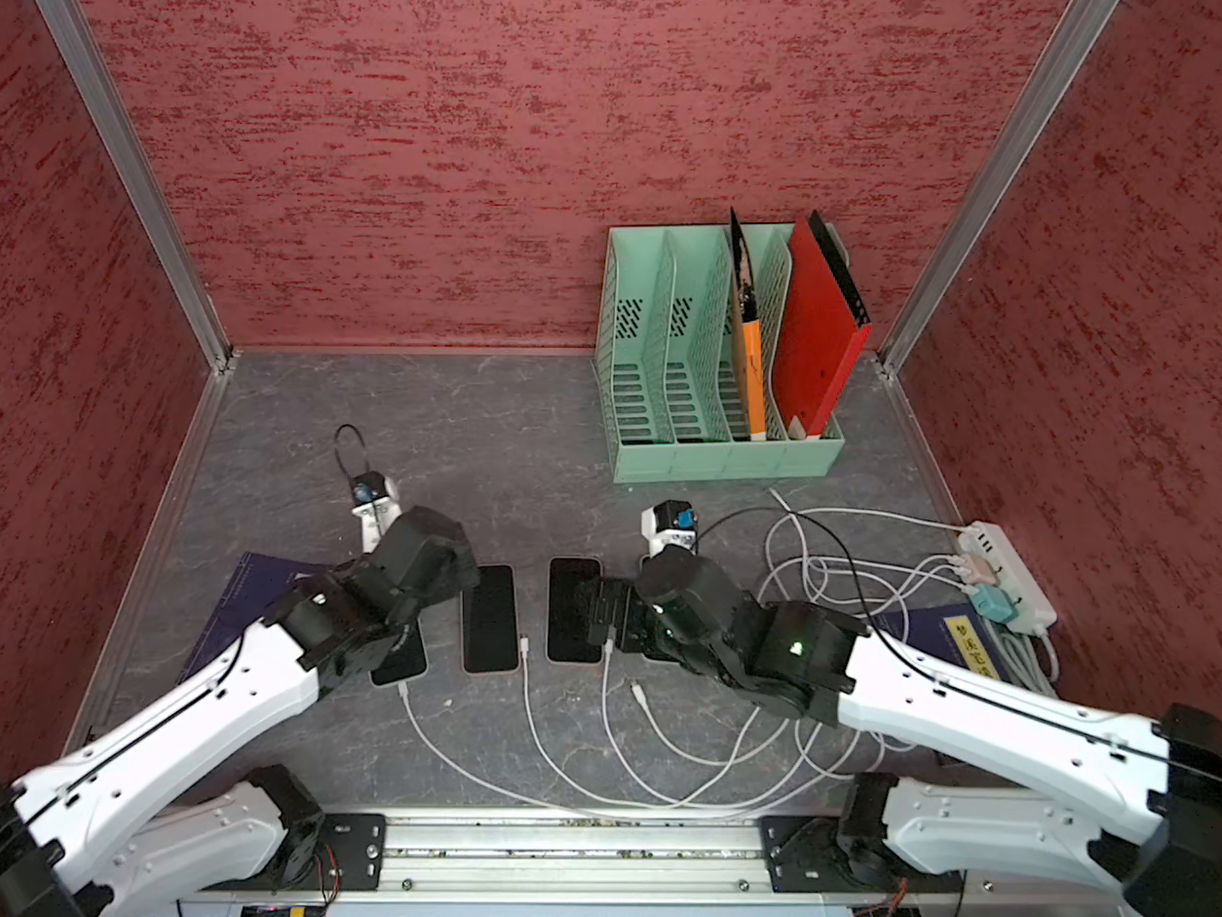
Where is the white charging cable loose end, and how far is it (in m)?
(676, 747), 0.820 m
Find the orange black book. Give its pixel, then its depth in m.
(750, 362), 0.893 m
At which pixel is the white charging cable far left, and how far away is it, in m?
(440, 755), 0.818 m
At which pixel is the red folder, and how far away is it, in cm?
(821, 325), 93.0 cm
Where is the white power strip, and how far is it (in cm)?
(1034, 612), 90.0 cm
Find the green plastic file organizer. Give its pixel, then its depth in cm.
(674, 404), 115.5 cm
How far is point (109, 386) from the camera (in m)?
0.949
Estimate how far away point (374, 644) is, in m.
0.552
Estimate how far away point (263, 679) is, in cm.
49.6
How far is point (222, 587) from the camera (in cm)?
93.9
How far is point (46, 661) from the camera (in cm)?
82.5
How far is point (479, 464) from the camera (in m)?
1.090
